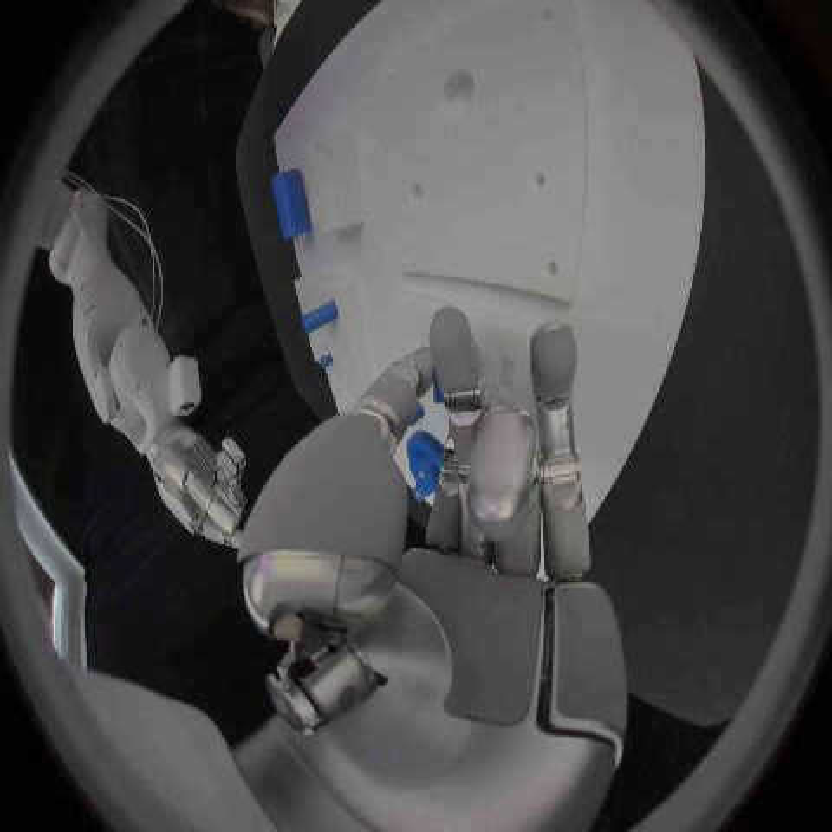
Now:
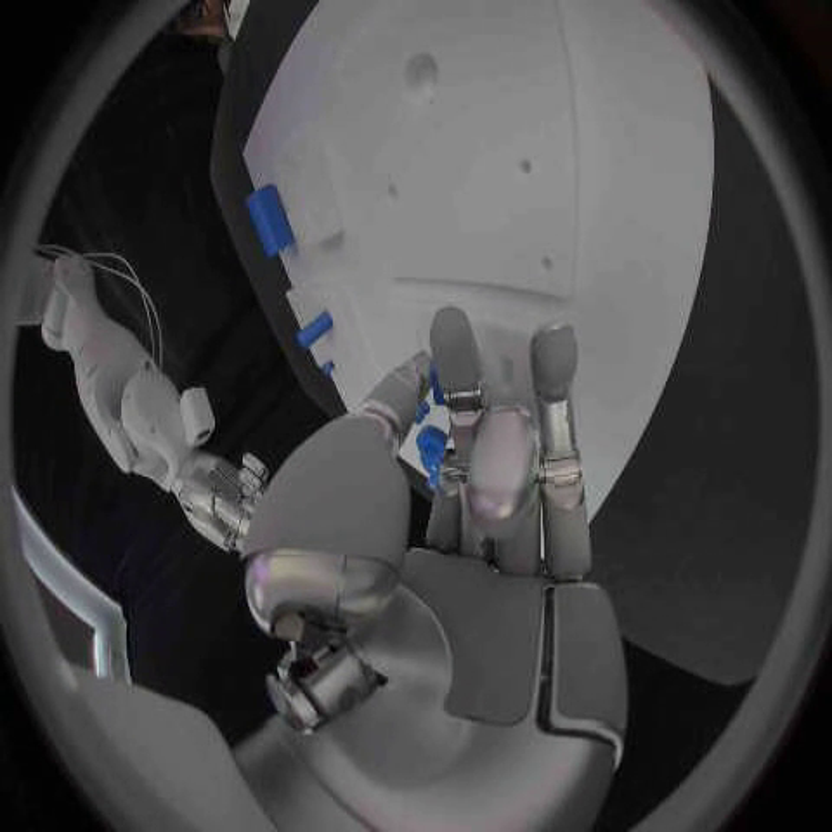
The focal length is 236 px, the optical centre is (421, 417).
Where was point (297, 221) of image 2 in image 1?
[317, 208]
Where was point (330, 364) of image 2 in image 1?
[327, 358]
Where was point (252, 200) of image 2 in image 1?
[275, 181]
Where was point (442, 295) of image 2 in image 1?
[451, 293]
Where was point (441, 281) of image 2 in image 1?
[451, 280]
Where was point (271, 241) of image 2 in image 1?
[288, 225]
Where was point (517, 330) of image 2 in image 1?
[517, 331]
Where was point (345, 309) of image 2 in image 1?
[352, 300]
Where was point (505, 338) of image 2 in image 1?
[506, 340]
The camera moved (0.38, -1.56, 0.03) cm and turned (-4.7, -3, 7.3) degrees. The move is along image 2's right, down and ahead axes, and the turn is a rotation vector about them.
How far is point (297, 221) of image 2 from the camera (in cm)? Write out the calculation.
In image 1: (317, 208)
Lens distortion: too large to triangulate
Estimated depth ≈ 16.5 cm
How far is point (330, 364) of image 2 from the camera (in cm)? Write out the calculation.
In image 1: (327, 358)
Lens distortion: too large to triangulate
Estimated depth ≈ 26.8 cm
